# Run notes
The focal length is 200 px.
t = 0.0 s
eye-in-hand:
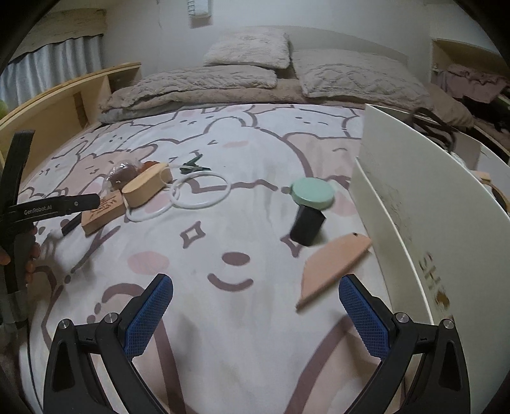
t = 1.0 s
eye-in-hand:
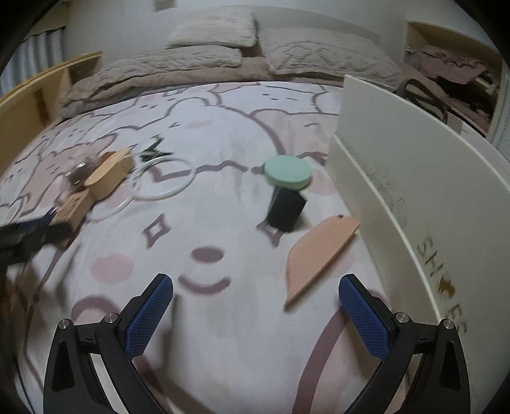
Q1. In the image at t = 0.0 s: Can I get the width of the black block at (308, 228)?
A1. 2.4 cm

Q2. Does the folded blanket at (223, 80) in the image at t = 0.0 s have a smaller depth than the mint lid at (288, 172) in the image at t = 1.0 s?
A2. no

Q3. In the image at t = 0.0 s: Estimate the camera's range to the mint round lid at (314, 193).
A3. 21.4 cm

